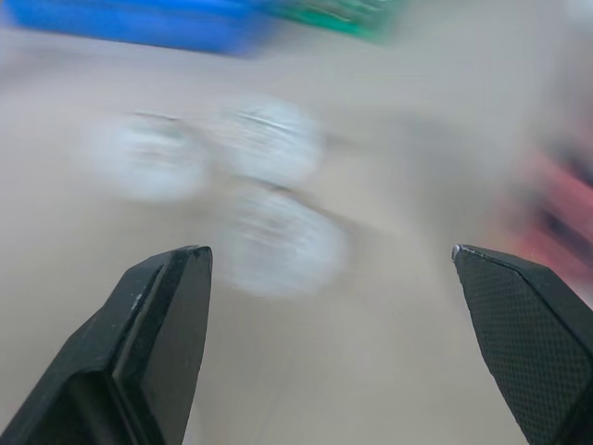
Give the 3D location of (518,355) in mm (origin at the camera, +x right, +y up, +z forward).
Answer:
(45, -27, 73)

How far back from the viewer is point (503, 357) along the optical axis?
7.9 centimetres

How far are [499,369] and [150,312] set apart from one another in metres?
0.075

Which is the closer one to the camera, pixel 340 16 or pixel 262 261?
pixel 262 261

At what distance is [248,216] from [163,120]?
0.456 ft

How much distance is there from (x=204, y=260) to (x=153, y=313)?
31 millimetres

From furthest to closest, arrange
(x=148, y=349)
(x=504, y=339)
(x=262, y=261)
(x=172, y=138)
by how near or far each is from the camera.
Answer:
1. (x=172, y=138)
2. (x=262, y=261)
3. (x=504, y=339)
4. (x=148, y=349)

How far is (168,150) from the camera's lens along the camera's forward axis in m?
0.294

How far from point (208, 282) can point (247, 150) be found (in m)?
0.208

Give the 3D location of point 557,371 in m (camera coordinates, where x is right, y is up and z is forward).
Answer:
(0.045, -0.026, 0.063)

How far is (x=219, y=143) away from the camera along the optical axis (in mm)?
298

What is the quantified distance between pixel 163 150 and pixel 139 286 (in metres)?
0.248

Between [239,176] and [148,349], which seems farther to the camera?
[239,176]

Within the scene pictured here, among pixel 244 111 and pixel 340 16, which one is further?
pixel 340 16

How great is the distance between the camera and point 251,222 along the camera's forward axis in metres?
0.247

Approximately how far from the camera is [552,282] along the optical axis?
0.233ft

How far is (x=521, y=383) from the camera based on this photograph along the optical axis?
7.2cm

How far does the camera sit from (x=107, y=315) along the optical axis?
63mm

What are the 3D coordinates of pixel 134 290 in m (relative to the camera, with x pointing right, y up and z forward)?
(-0.031, -0.013, 0.068)

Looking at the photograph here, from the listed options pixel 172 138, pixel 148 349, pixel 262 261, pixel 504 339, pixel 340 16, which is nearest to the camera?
pixel 148 349

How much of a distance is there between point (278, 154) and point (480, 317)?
0.223m

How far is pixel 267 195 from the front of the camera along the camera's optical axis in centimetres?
26.3

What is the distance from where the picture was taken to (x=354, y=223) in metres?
0.242
